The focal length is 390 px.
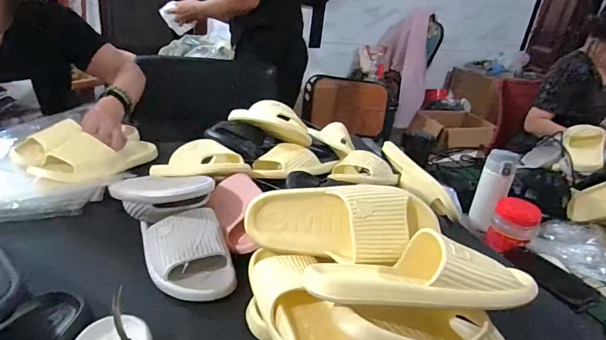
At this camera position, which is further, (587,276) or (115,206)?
(587,276)

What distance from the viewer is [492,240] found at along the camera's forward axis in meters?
0.902

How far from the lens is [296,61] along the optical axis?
1.716m

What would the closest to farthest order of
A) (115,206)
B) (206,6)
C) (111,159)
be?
1. (115,206)
2. (111,159)
3. (206,6)

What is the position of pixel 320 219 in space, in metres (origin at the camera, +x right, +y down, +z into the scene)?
(0.024, 0.068, 0.542)

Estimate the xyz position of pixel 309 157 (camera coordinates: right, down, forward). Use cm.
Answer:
(1.2, -2.6, 77.8)

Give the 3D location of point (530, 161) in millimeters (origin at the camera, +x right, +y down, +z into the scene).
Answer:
(766, -28, 1330)

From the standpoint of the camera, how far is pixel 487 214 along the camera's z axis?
0.924 metres

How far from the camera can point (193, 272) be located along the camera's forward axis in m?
0.562

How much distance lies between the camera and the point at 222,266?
58.0cm

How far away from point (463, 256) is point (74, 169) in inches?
27.40

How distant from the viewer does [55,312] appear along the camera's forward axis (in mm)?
467

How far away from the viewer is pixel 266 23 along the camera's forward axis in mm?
1637

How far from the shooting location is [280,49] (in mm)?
1664

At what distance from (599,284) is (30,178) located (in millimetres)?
1185

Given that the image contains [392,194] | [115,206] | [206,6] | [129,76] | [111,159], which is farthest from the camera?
[206,6]

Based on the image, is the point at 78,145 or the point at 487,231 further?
the point at 487,231

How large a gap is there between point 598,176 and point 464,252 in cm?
109.1

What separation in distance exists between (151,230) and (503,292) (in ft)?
1.597

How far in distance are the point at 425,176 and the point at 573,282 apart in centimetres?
33.9

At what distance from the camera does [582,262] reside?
89.8 centimetres

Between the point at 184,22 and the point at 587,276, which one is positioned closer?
the point at 587,276

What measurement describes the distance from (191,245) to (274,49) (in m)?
1.264
